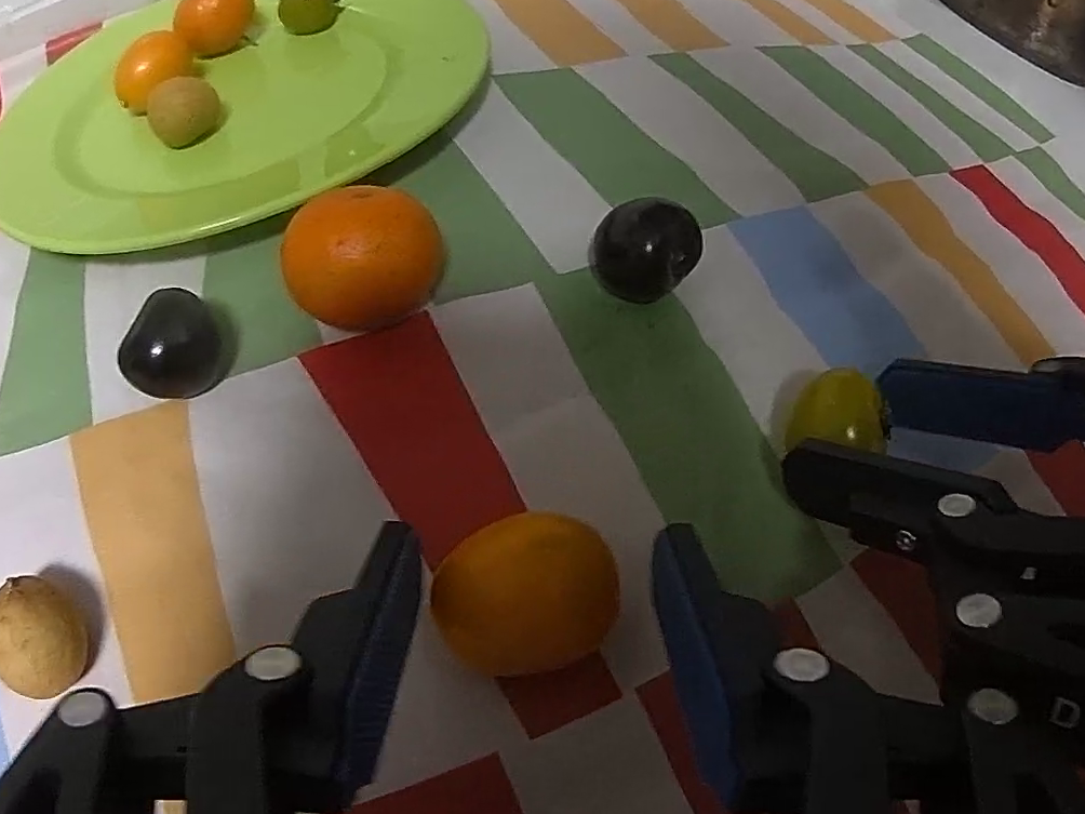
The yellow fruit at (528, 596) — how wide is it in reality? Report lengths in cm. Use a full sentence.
The span of the yellow fruit at (528, 596) from edge to edge is 3.4 centimetres.
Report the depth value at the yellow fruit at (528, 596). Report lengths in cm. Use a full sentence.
The depth of the yellow fruit at (528, 596) is 11.1 centimetres.
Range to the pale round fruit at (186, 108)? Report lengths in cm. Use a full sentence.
The pale round fruit at (186, 108) is at a depth of 20.1 centimetres.
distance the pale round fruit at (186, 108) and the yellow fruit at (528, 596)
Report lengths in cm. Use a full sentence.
The distance from the pale round fruit at (186, 108) to the yellow fruit at (528, 596) is 20.3 centimetres.
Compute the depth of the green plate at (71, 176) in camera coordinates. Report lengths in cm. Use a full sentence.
Looking through the camera, the green plate at (71, 176) is about 19.9 centimetres away.
